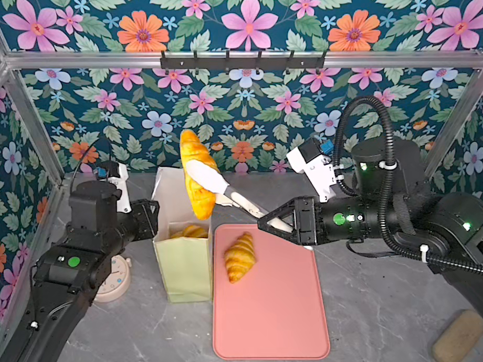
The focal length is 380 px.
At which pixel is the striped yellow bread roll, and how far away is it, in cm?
(191, 231), 94.9 cm
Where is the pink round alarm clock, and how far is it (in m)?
(114, 288), 0.951 m
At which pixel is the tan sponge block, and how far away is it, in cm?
(448, 349), 86.4 cm
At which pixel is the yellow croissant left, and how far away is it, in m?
(240, 255), 0.985 m
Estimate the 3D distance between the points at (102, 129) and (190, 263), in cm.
55.2
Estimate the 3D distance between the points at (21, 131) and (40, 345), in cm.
82.0
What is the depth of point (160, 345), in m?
0.902
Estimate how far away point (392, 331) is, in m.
0.914
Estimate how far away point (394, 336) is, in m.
0.904
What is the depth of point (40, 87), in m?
1.036
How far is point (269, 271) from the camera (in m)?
1.000
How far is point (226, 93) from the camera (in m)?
1.049
